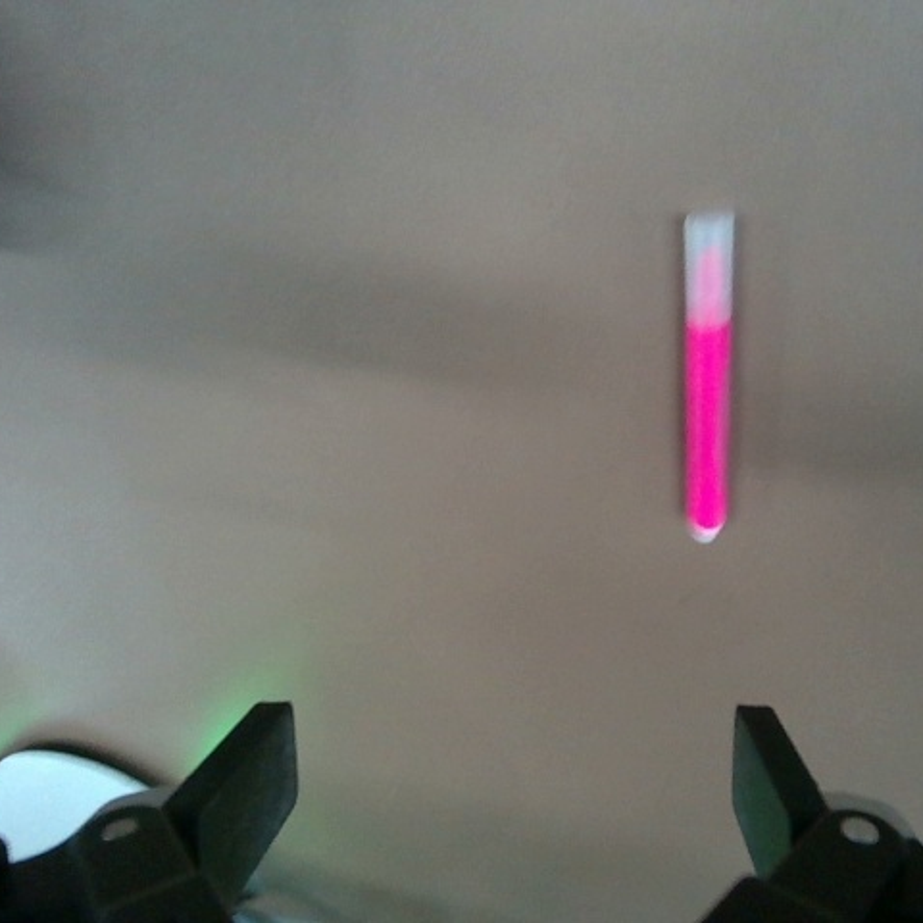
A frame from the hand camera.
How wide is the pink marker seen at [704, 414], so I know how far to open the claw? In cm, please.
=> 1.7 cm.
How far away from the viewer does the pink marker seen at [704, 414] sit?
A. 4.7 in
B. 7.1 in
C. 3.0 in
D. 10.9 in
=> D.
